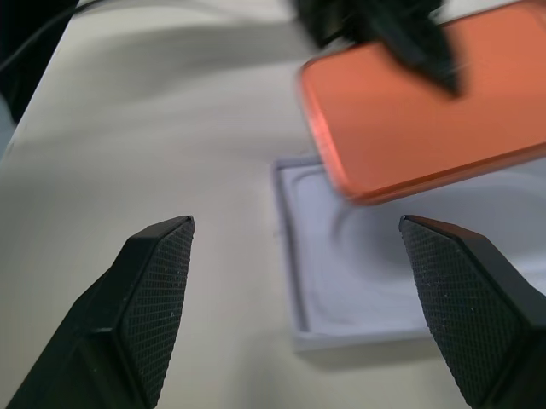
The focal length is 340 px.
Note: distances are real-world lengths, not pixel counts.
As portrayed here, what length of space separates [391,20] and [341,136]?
0.191ft

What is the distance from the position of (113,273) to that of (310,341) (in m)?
0.11

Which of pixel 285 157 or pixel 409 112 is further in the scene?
pixel 285 157

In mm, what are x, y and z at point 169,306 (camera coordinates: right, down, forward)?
(-23, 24, 78)

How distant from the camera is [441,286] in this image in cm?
8.0

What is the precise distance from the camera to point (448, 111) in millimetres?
132

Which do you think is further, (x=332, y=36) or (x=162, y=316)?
(x=332, y=36)

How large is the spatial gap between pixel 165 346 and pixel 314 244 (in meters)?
0.11

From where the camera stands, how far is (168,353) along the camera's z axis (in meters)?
0.08

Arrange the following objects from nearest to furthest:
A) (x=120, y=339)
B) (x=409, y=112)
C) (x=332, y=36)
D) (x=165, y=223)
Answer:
(x=120, y=339) < (x=165, y=223) < (x=409, y=112) < (x=332, y=36)

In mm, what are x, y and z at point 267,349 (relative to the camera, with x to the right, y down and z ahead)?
(0, 63, 145)

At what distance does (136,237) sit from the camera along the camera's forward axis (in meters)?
0.08

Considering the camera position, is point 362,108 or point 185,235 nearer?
point 185,235

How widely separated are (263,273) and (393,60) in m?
0.11

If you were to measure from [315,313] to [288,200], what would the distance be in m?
0.07

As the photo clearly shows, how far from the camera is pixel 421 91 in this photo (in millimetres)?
137

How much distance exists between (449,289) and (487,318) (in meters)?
0.01

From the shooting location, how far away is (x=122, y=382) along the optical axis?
61 millimetres

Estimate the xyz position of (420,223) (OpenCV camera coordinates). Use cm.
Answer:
(4.2, 0.5, 9.3)

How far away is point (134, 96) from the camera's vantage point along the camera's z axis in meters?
0.26

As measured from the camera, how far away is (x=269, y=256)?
0.565 feet

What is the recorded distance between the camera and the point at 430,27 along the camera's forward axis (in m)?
0.14

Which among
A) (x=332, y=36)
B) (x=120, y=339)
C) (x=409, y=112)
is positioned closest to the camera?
(x=120, y=339)
